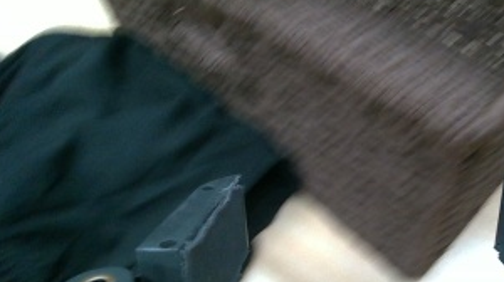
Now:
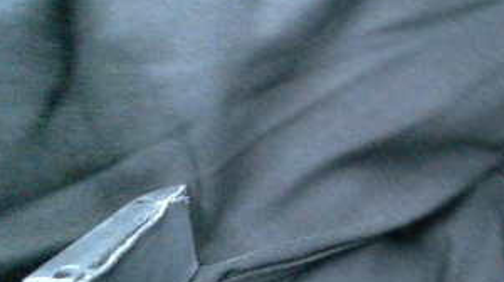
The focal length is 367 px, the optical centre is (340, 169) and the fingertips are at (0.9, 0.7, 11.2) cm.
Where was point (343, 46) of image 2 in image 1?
[192, 194]
